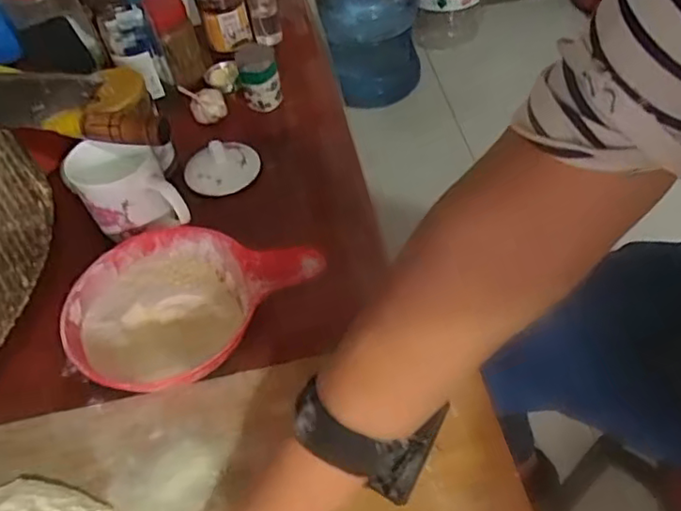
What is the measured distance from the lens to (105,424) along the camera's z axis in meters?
0.510

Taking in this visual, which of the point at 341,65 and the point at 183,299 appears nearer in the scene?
the point at 183,299

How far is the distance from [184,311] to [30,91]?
29.0cm

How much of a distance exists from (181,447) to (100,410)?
0.084m

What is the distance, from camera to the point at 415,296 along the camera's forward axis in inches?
11.69

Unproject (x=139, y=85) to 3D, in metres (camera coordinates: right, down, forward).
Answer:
(-0.208, -0.176, 0.651)

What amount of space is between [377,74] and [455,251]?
1270mm

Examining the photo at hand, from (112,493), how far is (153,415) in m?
0.064

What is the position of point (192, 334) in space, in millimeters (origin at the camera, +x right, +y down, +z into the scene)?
(-132, 71, 558)

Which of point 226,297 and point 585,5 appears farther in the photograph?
point 585,5

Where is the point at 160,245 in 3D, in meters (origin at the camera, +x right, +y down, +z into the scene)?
(-0.175, -0.010, 0.612)

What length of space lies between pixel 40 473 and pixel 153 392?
98mm

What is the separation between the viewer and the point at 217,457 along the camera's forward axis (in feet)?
1.583

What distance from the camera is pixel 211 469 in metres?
0.476

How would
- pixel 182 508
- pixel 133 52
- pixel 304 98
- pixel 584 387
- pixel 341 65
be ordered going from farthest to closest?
pixel 341 65 → pixel 304 98 → pixel 133 52 → pixel 584 387 → pixel 182 508

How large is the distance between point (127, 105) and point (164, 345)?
0.258 meters

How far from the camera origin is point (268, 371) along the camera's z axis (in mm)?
526

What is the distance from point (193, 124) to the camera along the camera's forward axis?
2.527ft

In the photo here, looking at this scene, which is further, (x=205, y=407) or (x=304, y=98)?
(x=304, y=98)

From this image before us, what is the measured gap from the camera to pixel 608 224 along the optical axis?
0.915 feet

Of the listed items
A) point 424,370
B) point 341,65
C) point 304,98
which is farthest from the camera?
point 341,65

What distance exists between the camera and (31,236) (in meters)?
0.521

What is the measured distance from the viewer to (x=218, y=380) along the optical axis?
0.530 m
